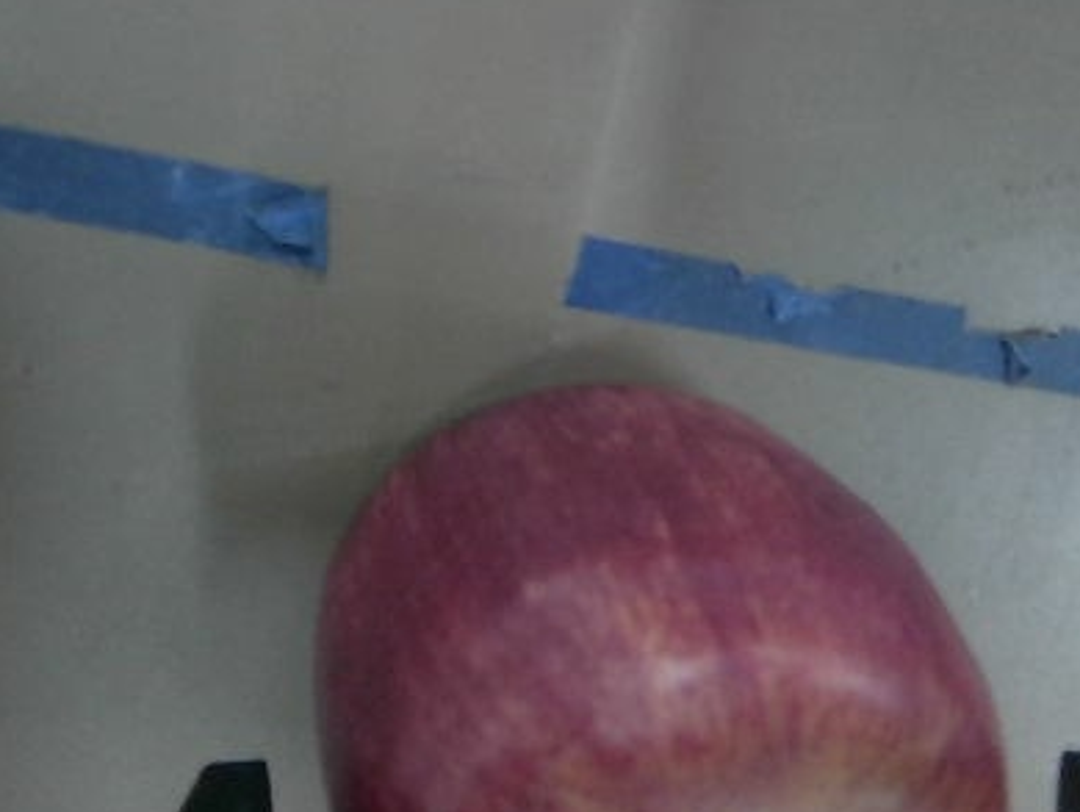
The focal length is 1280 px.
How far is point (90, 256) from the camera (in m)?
0.156
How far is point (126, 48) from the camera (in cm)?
15.0
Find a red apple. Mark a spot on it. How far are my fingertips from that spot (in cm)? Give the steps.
Where the fingertips would meet: at (655, 785), depth ≈ 16.0 cm
Red apple: at (663, 727), depth ≈ 12.6 cm
Forward = object depth - fingertip depth = 12.6 - 16.0 = -3.4 cm
Right of the fingertips ≈ -0.2 cm
Down from the fingertips ≈ -1.8 cm
Distance = √(forward² + right² + down²) = √((-3.4)² + (-0.2)² + (-1.8)²) = 3.9 cm
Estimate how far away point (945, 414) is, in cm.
19.0
